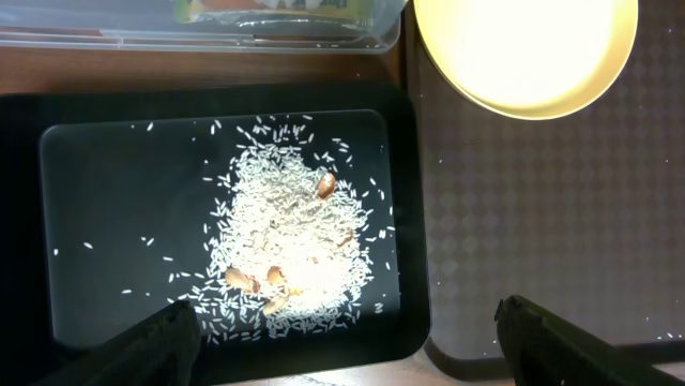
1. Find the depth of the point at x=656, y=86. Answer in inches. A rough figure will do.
Approximately 12 inches.
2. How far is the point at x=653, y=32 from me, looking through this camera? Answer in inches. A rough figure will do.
Approximately 12 inches.
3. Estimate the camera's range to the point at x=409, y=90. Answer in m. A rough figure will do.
Approximately 0.27 meters.
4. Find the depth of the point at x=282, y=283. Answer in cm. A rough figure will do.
Approximately 26 centimeters.
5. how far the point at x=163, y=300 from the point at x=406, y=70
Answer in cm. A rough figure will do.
Approximately 25 centimeters.
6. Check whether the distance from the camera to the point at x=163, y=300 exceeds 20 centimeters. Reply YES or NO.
YES.
